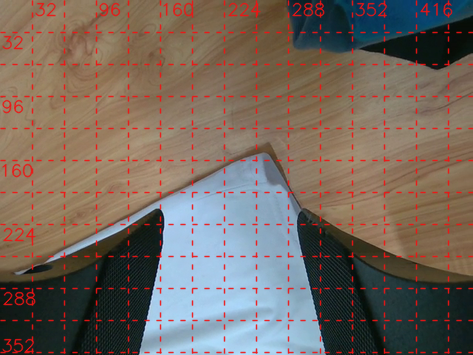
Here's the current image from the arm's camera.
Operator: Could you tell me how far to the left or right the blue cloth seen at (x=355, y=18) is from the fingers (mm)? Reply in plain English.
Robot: For the fingers to line up with the blue cloth seen at (x=355, y=18), the hand should shift 32 mm to the right.
